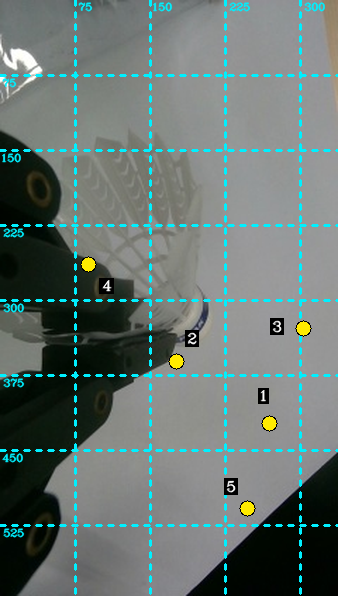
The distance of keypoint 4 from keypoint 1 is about 0.34 metres.
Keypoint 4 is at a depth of 0.07 metres.
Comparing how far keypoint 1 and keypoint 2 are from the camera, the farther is keypoint 1.
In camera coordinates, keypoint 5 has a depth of 0.38 metres.
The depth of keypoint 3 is 0.32 metres.
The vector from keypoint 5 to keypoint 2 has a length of 0.26 metres.
